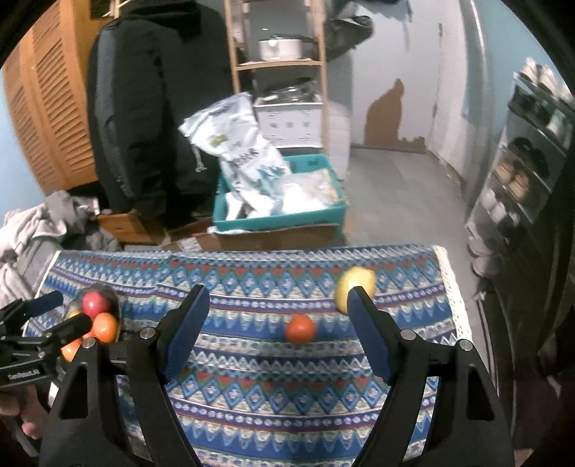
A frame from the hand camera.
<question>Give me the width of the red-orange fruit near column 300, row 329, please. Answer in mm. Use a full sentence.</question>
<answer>The span of the red-orange fruit near column 300, row 329 from edge to edge is 46 millimeters.</answer>
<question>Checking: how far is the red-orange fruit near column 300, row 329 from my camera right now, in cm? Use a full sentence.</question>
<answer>The distance between the lens and the red-orange fruit near column 300, row 329 is 31.1 centimeters.</answer>
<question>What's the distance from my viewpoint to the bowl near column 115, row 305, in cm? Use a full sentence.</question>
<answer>The camera sees the bowl near column 115, row 305 at a depth of 35.3 centimeters.</answer>
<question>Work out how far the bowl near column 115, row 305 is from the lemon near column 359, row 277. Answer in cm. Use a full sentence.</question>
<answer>A straight line from the bowl near column 115, row 305 to the lemon near column 359, row 277 would be 47.4 centimeters long.</answer>
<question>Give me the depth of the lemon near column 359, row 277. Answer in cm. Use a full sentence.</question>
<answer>The estimated depth of the lemon near column 359, row 277 from the camera is 32.5 centimeters.</answer>
